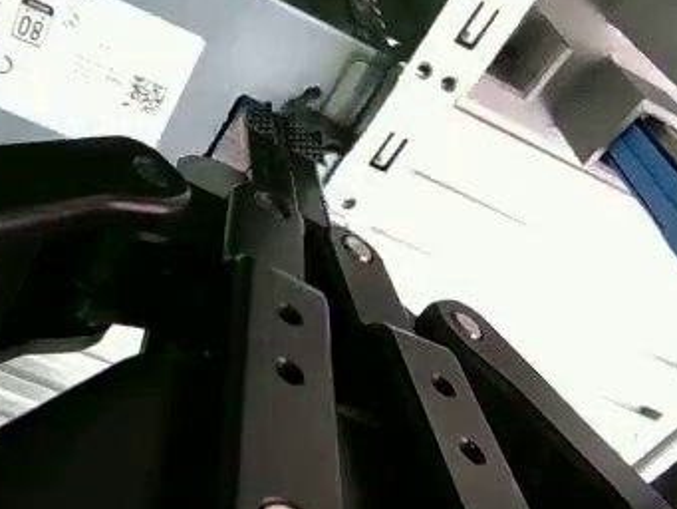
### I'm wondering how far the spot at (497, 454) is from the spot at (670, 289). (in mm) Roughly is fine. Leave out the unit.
411

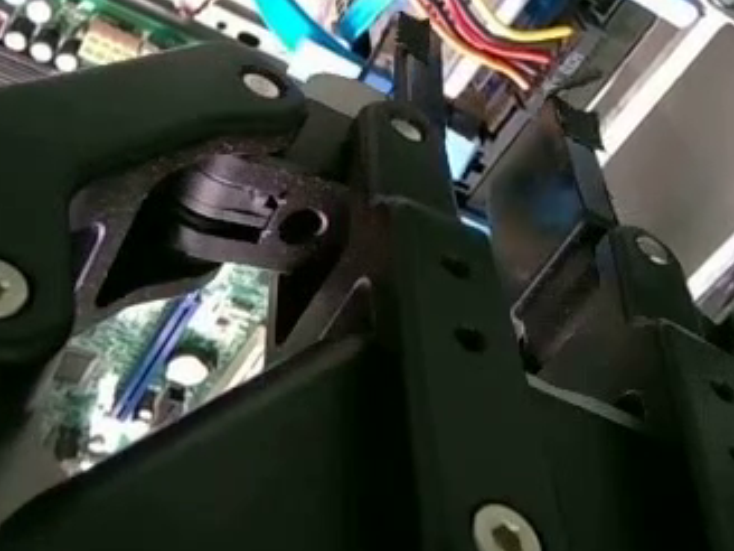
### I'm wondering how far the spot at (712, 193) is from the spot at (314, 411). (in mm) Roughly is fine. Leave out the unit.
199

